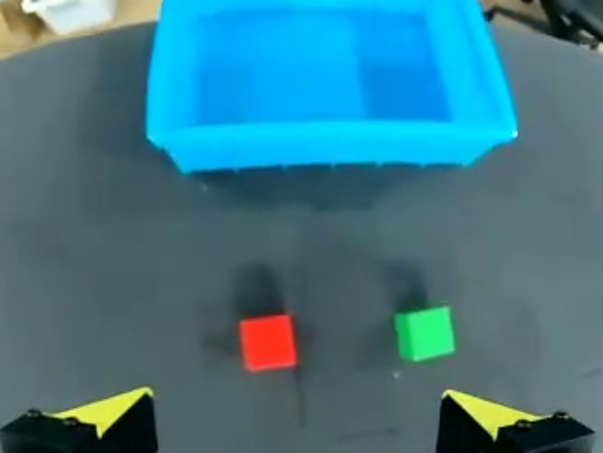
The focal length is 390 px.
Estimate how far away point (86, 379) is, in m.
0.242
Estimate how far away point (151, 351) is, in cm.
25.0
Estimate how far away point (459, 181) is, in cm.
28.3
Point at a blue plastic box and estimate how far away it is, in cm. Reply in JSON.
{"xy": [303, 52], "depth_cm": 28.8}
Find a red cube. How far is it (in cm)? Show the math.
Position in the image: (269, 340)
Opposite edges: (241, 346), (294, 339)
Size in the image = sqrt((294 - 241)**2 + (346 - 339)**2) = 53 px
Real size ~ 3.2 cm
Depth = focal length * real size / size in the image = 390 * 3.2 / 53 = 23.5 cm
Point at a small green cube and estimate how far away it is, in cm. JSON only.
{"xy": [422, 331], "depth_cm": 23.6}
